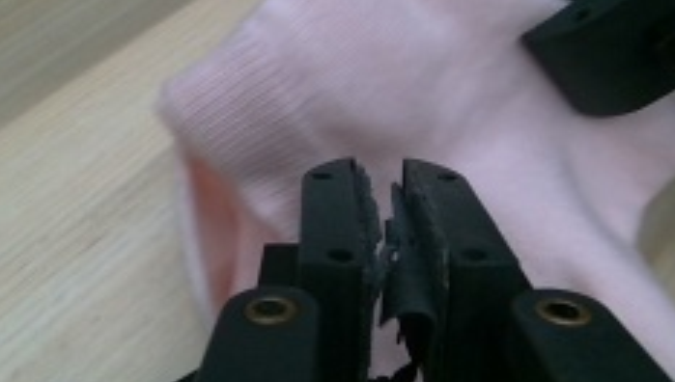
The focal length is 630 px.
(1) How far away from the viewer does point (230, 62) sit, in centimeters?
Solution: 9.2cm
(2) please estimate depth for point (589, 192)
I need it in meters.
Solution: 0.116m
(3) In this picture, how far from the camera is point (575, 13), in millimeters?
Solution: 110mm
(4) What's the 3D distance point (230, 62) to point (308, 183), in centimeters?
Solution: 2.3cm
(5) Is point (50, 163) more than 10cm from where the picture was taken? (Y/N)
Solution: Y
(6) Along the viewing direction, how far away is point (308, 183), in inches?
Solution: 3.3in
